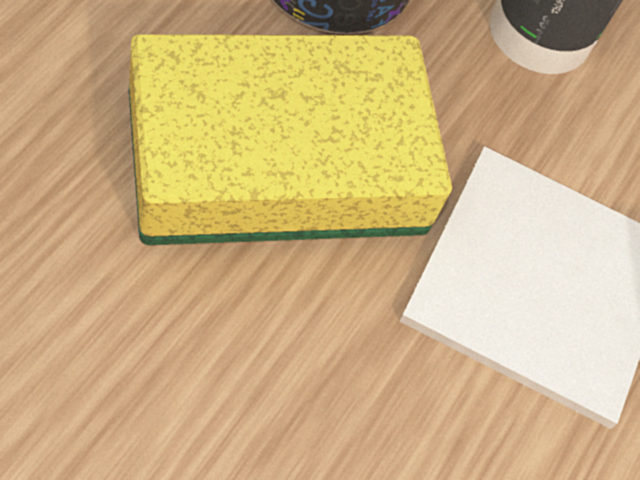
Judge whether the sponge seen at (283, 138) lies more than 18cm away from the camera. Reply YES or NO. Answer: YES.
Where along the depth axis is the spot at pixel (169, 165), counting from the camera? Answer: The depth is 37.1cm.
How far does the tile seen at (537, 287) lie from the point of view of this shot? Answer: Roughly 40.6cm.
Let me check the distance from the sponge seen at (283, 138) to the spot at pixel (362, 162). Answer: 2.8cm
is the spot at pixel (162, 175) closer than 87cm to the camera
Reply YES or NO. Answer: YES.
